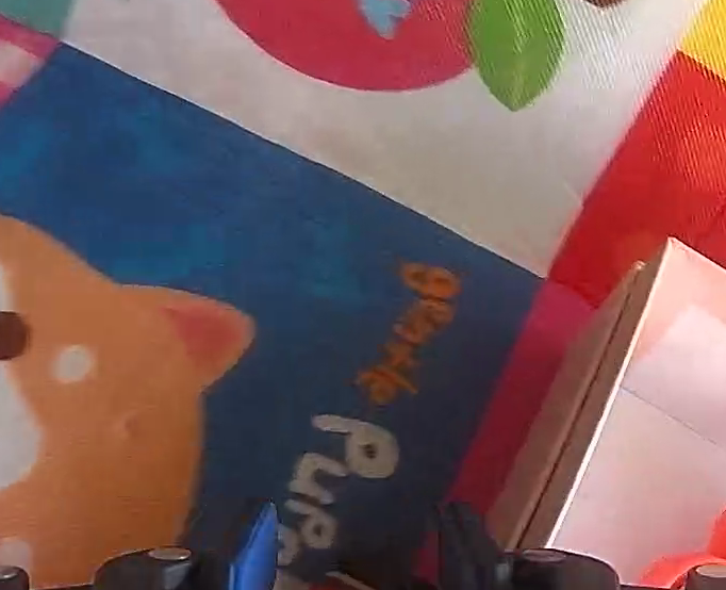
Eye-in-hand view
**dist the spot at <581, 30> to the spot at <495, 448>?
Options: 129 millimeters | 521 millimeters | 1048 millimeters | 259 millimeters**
129 millimeters

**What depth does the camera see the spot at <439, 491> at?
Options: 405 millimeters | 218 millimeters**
218 millimeters

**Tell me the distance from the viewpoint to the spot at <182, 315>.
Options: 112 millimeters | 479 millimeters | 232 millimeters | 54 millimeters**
232 millimeters

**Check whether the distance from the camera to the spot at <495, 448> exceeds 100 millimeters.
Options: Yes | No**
Yes

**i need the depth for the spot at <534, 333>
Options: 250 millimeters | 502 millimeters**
250 millimeters

